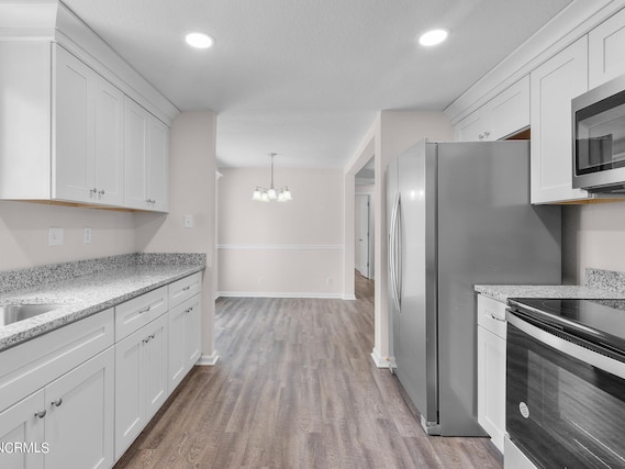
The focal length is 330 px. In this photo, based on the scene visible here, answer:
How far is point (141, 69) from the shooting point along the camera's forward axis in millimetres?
2311

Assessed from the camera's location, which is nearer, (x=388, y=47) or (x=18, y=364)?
(x=18, y=364)

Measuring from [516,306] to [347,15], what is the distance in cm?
166

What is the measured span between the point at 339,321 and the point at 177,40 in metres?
3.74

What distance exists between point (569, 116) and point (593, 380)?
1338 mm

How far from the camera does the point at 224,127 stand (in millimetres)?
3696

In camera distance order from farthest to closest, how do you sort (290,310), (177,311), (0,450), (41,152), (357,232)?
1. (357,232)
2. (290,310)
3. (177,311)
4. (41,152)
5. (0,450)

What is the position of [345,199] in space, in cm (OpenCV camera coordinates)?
(58, -63, 604)

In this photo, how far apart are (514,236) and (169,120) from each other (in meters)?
2.94

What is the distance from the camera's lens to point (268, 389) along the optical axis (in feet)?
8.54

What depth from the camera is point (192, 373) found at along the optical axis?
9.38 ft

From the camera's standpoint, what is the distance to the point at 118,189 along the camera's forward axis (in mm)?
2308

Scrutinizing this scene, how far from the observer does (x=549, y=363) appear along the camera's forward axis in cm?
131

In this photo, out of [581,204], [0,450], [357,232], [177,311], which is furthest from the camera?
[357,232]

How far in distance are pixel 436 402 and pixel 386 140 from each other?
2.19 meters

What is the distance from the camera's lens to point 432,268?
2068 millimetres

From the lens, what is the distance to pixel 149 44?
6.55 ft

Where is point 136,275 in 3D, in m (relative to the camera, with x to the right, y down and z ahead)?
(-1.27, 0.29, 2.38)

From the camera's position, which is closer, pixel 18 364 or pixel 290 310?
pixel 18 364

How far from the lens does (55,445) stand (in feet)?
4.02

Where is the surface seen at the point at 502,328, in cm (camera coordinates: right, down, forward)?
(97, 48, 175)

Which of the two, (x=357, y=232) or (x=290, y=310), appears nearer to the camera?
(x=290, y=310)

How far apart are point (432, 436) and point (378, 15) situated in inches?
95.7
